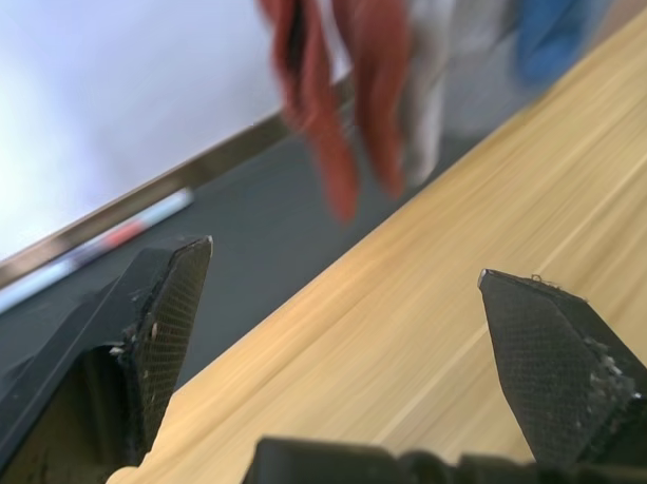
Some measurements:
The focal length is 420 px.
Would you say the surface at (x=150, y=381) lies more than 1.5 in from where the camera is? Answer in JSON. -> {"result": true}
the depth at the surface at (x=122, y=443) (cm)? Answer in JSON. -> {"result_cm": 6.8}
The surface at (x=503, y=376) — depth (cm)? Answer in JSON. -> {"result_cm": 9.5}
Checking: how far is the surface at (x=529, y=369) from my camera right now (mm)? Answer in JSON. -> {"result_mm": 84}
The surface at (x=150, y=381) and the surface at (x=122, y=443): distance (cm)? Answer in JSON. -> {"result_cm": 1.2}
